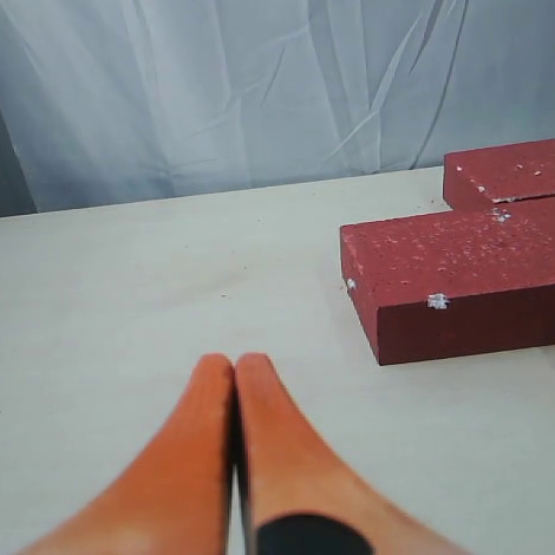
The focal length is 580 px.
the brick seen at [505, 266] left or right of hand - right
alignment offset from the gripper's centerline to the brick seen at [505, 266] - right: 187 mm, down: 81 mm
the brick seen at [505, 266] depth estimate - 397 mm
